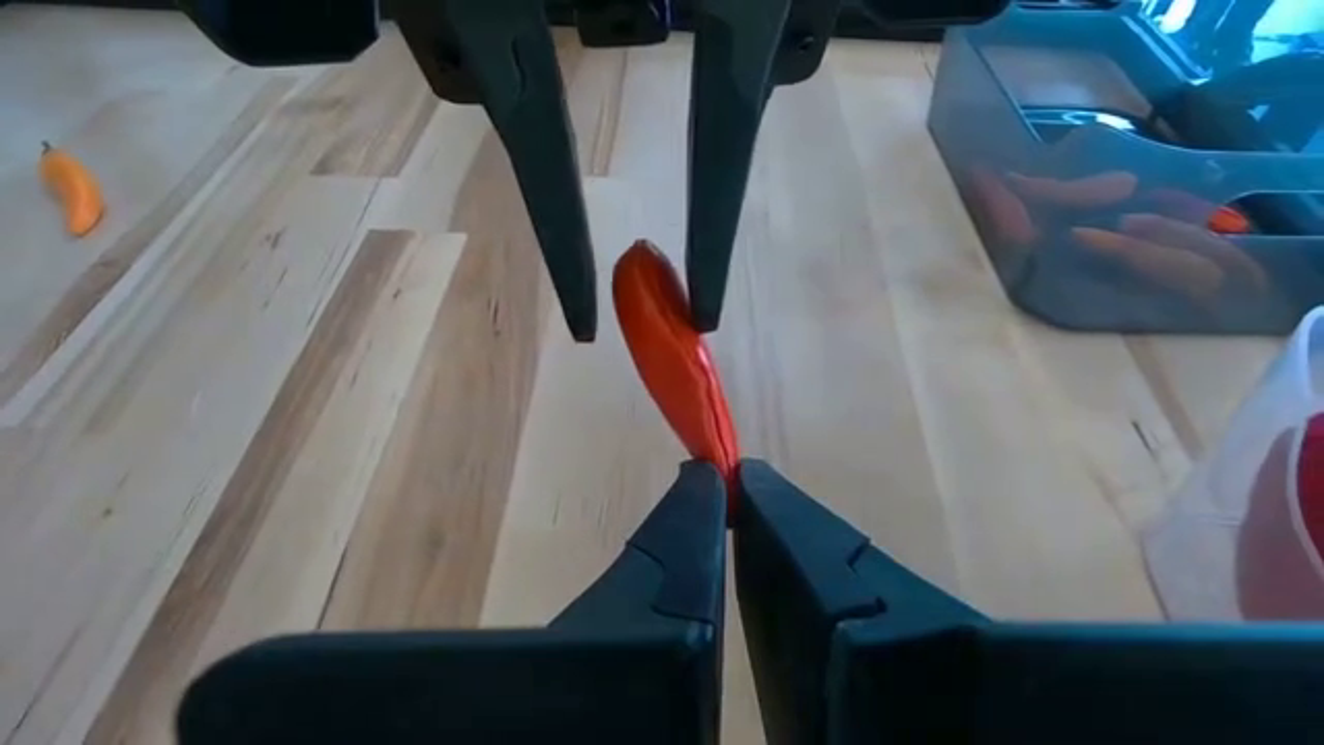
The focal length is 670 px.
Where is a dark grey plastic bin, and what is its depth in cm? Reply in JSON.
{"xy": [1184, 241], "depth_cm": 22.5}
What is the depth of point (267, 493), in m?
0.20
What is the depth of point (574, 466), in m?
0.21
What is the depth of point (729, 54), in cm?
11.6
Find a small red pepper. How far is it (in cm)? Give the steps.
Position in the image: (669, 350)
Edges: (650, 391), (715, 364)
Span in the image = √((715 − 650)² + (391 − 364)²) = 70 px
Physical span ≈ 1.2 cm
Distance = focal length × physical span ÷ span in the image = 670 × 1.2 ÷ 70 = 11.5 cm
